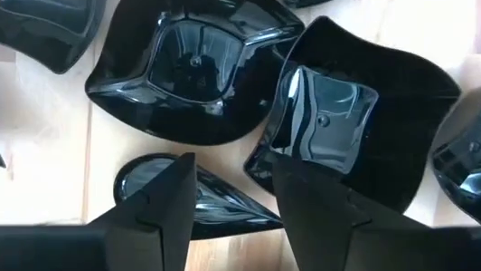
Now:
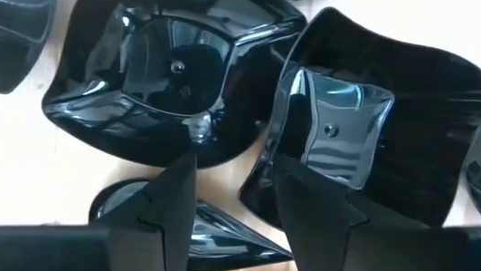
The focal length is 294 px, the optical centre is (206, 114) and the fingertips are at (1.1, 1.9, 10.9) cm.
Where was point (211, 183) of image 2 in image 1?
[220, 158]
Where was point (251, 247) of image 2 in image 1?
[252, 216]
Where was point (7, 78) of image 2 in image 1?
[61, 62]
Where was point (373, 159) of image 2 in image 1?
[359, 147]
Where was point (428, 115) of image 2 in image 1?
[402, 107]
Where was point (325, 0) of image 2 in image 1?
[321, 9]
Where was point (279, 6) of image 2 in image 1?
[283, 14]
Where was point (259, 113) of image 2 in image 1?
[262, 102]
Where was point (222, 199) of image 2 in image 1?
[230, 173]
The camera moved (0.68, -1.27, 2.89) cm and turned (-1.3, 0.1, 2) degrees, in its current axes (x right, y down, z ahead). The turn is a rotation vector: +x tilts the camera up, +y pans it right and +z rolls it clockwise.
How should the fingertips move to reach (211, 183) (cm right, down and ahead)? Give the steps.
Same point in image 1: (220, 158)
Lens distortion: small
Without the rotation = (220, 158) rotated by (1.3, -0.1, -2) degrees = (221, 151)
Parallax in y = 151 - 183 = -32 px
Pixels from centre = 151 - 114 = 37 px
Depth = (focal length × move down - pixels from centre × move ahead) / parallax = (294 × (-1.27) - 37 × 2.89) / (-32) = (-373.38 - 106.93) / (-32) = -480.31 / (-32) = 15.0 cm
Right of the camera = (x - centre x) × depth / focal length = (211 - 206) × 15.0 / 294 = 0.3 cm
Down from the camera = (y - centre y) × depth / focal length = (183 - 114) × 15.0 / 294 = 3.5 cm
From the fingertips = (right, down, depth) - fingertips = (0.3, 3.5, 15.0) - (1.1, 1.9, 10.9) = (-0.8, 1.6, 4.1) cm
Between the fingers? no
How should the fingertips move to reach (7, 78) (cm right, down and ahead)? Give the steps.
Same point in image 1: (61, 62)
Lens distortion: small
Without the rotation = (61, 62) rotated by (1.3, -0.1, -2) degrees = (58, 60)
Parallax in x = 58 - 7 = 51 px
Pixels from centre = 58 - 206 = -148 px
Depth = (focal length × move right - pixels from centre × move ahead) / parallax = (294 × 0.68 - (-148) × 2.89) / 51 = (199.92 - (-427.72)) / 51 = 627.64 / 51 = 12.3 cm
Right of the camera = (x - centre x) × depth / focal length = (7 - 206) × 12.3 / 294 = -8.3 cm
Down from the camera = (y - centre y) × depth / focal length = (78 - 114) × 12.3 / 294 = -1.5 cm
From the fingertips = (right, down, depth) - fingertips = (-8.3, -1.5, 12.3) - (1.1, 1.9, 10.9) = (-9.4, -3.4, 1.4) cm
Between the fingers? no
